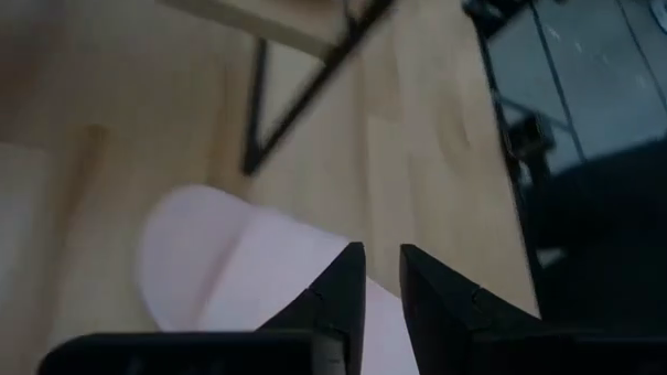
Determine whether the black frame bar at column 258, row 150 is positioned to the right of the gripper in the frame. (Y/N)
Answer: N
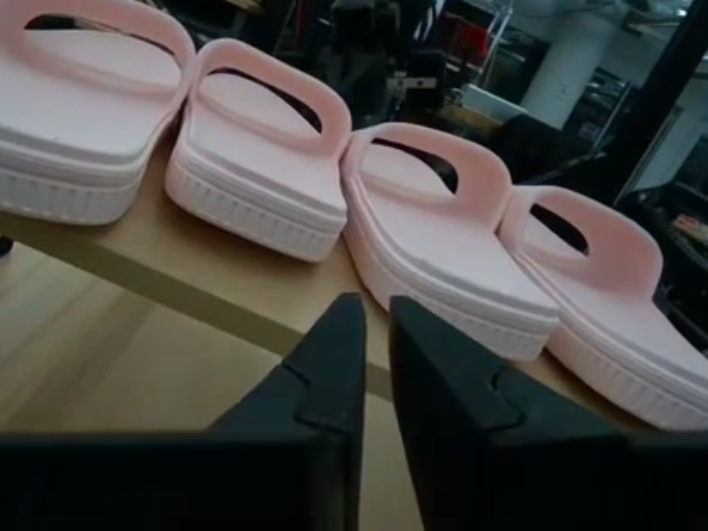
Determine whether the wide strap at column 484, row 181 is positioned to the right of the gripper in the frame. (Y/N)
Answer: Y
